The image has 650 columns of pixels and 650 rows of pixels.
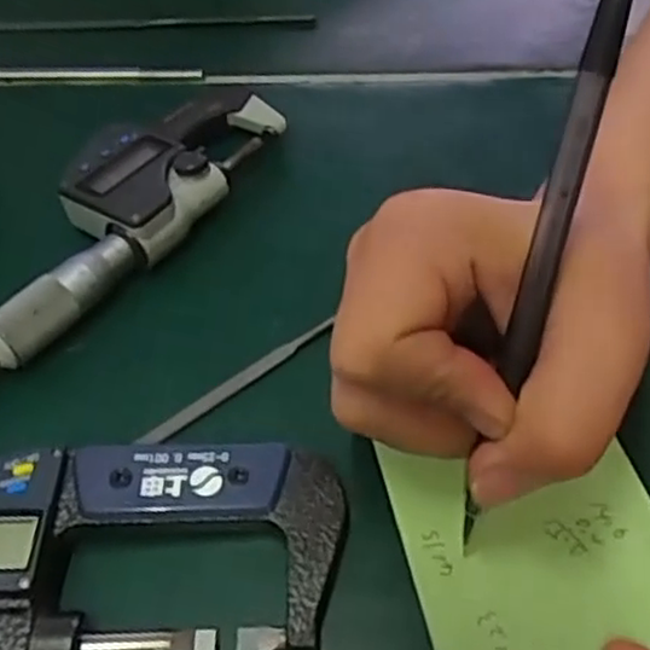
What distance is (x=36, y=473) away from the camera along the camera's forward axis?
0.217m

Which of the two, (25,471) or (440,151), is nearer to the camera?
(25,471)

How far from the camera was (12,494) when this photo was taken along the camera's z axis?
213mm

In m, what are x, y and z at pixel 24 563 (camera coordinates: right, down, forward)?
(-0.070, 0.054, 0.204)

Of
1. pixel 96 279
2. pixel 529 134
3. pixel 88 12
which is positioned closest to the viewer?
pixel 96 279

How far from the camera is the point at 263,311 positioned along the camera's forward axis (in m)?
0.271

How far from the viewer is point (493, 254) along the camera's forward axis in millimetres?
191

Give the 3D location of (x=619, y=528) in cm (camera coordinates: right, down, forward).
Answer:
(7.7, 5.2, 21.7)

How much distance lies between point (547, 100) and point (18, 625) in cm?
26.2

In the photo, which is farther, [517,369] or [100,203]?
[100,203]

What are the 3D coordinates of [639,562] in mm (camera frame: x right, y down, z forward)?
(80, 59, 212)

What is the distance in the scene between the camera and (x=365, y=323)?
18.0 centimetres

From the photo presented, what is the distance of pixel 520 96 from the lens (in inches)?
13.05

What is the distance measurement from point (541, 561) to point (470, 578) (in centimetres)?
1.9

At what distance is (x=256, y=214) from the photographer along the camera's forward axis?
0.964ft

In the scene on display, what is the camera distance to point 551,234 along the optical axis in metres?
0.185

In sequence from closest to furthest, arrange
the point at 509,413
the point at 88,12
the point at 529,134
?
the point at 509,413, the point at 529,134, the point at 88,12

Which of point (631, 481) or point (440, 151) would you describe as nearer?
point (631, 481)

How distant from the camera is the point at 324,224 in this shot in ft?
0.961

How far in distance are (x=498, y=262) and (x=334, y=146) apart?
140mm

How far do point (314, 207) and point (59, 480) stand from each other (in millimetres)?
131

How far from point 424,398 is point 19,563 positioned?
0.103m

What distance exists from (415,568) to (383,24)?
0.375 meters
